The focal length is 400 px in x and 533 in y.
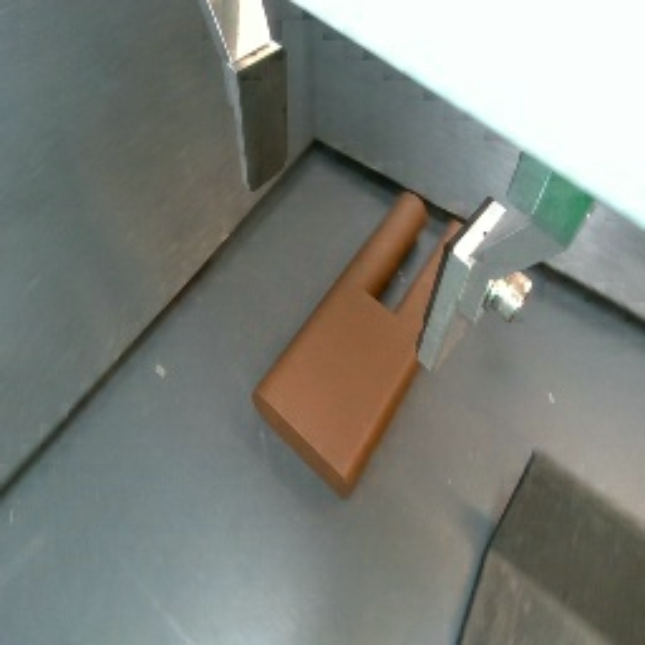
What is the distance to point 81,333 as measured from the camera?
0.217 metres

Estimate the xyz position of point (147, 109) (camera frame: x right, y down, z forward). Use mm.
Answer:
(-103, -99, 241)

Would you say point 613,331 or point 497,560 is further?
point 613,331

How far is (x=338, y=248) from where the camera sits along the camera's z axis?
0.913 feet

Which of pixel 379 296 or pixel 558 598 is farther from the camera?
pixel 379 296

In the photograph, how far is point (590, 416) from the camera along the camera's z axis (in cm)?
22.0

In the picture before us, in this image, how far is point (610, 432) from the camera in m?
0.216

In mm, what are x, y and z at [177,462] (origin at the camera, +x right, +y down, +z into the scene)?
(-73, 55, 209)

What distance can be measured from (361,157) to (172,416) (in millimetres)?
198

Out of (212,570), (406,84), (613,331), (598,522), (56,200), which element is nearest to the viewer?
(598,522)

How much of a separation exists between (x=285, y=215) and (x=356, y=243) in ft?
0.182

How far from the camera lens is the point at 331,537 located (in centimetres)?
19.1

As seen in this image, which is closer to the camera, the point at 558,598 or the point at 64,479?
the point at 558,598

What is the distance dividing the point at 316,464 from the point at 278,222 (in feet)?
0.478

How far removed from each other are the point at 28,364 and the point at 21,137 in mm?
88

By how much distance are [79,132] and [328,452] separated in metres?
0.189

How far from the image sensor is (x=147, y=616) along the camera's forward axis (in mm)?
176

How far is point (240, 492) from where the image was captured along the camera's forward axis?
0.201m

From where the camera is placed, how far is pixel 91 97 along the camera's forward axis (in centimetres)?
22.2

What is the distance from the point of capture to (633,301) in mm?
239

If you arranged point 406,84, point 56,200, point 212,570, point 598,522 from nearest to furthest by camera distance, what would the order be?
point 598,522
point 212,570
point 56,200
point 406,84

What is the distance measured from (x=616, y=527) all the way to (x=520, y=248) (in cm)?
12.1

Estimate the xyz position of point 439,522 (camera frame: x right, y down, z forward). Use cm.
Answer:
(6.2, 7.4, 19.5)
